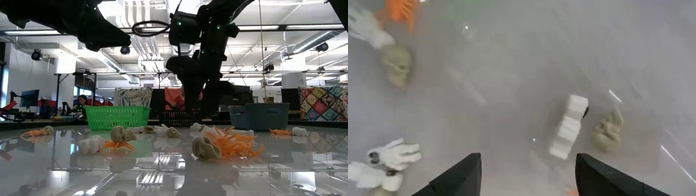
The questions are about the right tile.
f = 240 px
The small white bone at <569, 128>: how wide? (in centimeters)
1.2 cm.
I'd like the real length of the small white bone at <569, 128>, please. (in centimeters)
3.8 cm.
